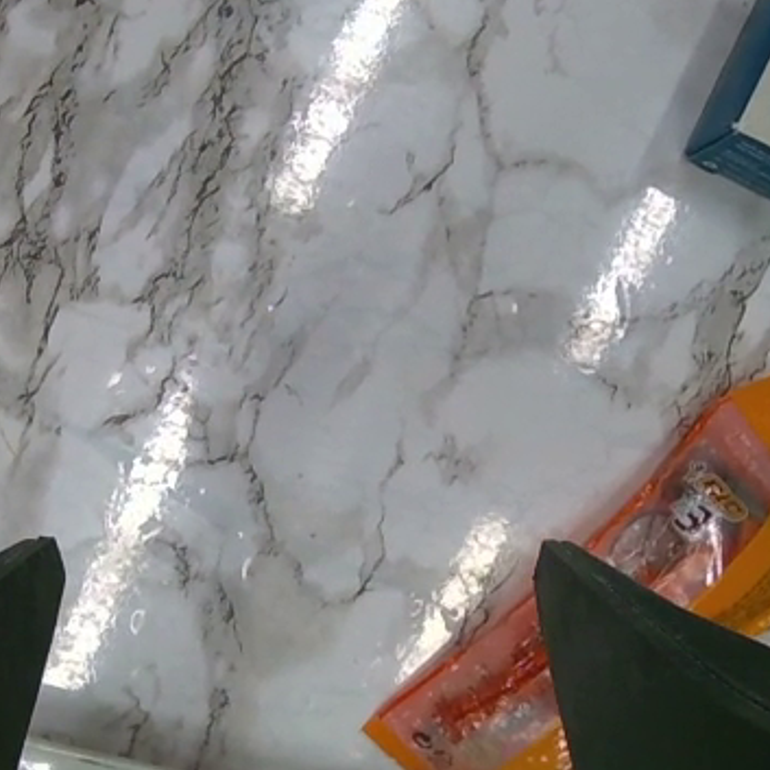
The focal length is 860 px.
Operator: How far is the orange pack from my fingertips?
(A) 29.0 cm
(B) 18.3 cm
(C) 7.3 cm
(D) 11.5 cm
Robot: (B)
